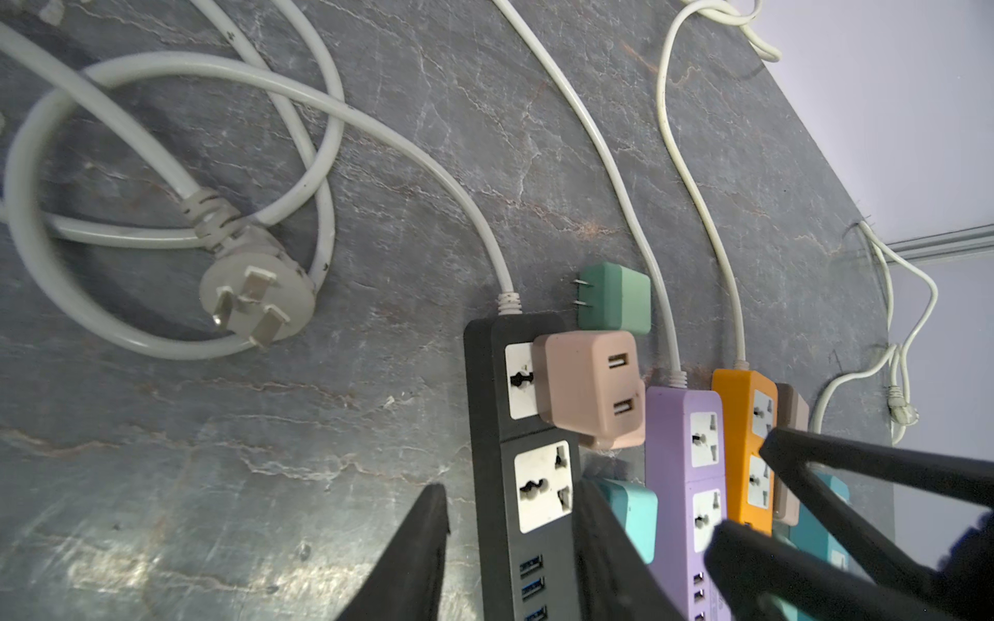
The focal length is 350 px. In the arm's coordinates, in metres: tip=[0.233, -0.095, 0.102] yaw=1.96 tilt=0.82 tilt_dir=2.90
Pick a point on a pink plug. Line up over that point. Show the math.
Pink plug: pixel (589, 387)
Where the gripper would land: (500, 507)
Gap right in the image ≈ 0.055 m
Gap up in the image ≈ 0.027 m
Image right, in the arm's axes = (cos(yaw), sin(yaw)) = (cos(1.96), sin(1.96)) = (-0.379, 0.925)
Image up, in the arm's axes = (-sin(yaw), cos(yaw)) = (-0.925, -0.379)
Move = gap right × image right + gap up × image up = 0.055 × (-0.379, 0.925) + 0.027 × (-0.925, -0.379) = (-0.046, 0.041) m
Goal = tip + move = (0.233, -0.095) + (-0.046, 0.041) = (0.187, -0.054) m
Distance to move = √((-0.046)² + 0.041²) = 0.062 m
Lined up before moving (within 0.02 m)? 0.062 ≥ 0.02, so no
